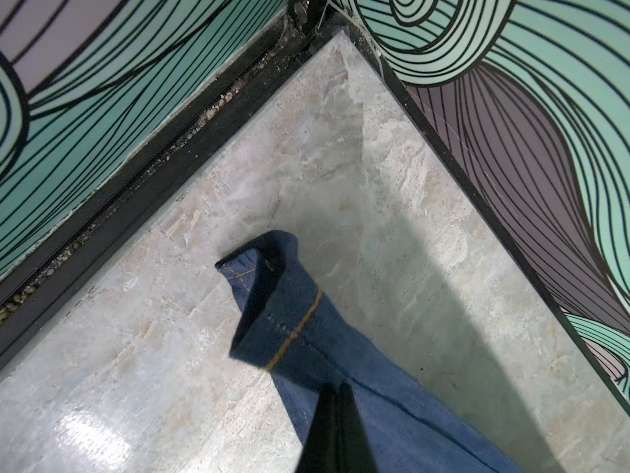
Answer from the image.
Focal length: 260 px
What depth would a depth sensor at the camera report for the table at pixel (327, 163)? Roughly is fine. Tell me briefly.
Approximately 22 centimetres.

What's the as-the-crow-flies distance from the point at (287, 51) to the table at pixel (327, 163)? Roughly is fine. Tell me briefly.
Around 12 centimetres, point to point.

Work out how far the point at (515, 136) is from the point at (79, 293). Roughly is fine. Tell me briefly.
Just about 34 centimetres.

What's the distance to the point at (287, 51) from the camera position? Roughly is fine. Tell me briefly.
It's about 26 centimetres away.

